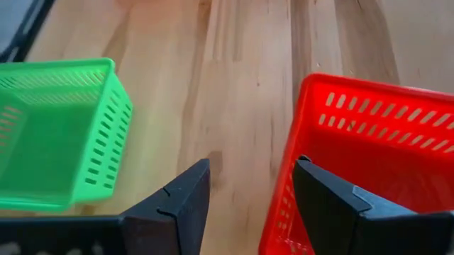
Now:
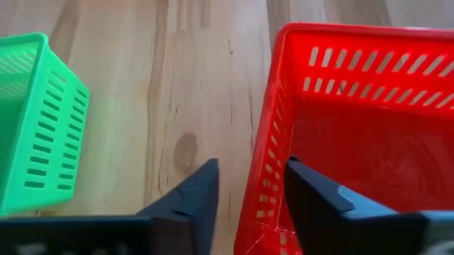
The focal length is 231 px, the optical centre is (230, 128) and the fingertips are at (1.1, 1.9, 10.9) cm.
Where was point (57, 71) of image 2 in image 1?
[116, 90]
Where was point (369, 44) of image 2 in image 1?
[376, 96]
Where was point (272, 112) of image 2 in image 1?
[293, 143]
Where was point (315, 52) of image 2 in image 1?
[331, 96]
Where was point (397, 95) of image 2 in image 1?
[398, 136]
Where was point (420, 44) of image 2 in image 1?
[416, 100]
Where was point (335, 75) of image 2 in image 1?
[346, 115]
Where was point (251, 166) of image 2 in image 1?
[274, 185]
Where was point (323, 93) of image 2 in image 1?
[335, 127]
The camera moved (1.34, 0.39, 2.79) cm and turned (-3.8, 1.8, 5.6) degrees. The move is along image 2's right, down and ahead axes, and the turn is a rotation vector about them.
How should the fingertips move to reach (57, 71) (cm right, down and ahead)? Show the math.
Same point in image 1: (116, 90)
Lens distortion: small
With the camera's turn undone = (116, 90) rotated by (3.8, -1.8, -5.6) degrees = (101, 85)
Parallax in x = 101 - 57 = 44 px
Pixels from centre = 101 - 230 = -129 px
Depth = (focal length * move right - pixels from centre * move ahead) / parallax = (231 * 1.34 - (-129) * 2.79) / 44 = (309.54 - (-359.91)) / 44 = 669.45 / 44 = 15.2 cm
Right of the camera ≈ -11.6 cm
Down from the camera ≈ -3.8 cm
Offset = (right, down, depth) - fingertips = (-11.6, -3.8, 15.2) - (1.1, 1.9, 10.9) = (-12.7, -5.7, 4.3) cm
Between the fingers? no
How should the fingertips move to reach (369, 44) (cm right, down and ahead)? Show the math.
Same point in image 1: (376, 96)
Lens distortion: small
With the camera's turn undone = (376, 96) rotated by (3.8, -1.8, -5.6) degrees = (363, 67)
Parallax in y = 67 - 44 = 23 px
Pixels from centre = 67 - 128 = -61 px
Depth = (focal length * move down - pixels from centre * move ahead) / parallax = (231 * 0.39 - (-61) * 2.79) / 23 = (90.09 - (-170.19)) / 23 = 260.28 / 23 = 11.3 cm
Right of the camera = (x - centre x) * depth / focal length = (369 - 230) * 11.3 / 231 = 6.8 cm
Down from the camera = (y - centre y) * depth / focal length = (44 - 128) * 11.3 / 231 = -4.1 cm
Offset = (right, down, depth) - fingertips = (6.8, -4.1, 11.3) - (1.1, 1.9, 10.9) = (5.7, -6.0, 0.4) cm
Between the fingers? no
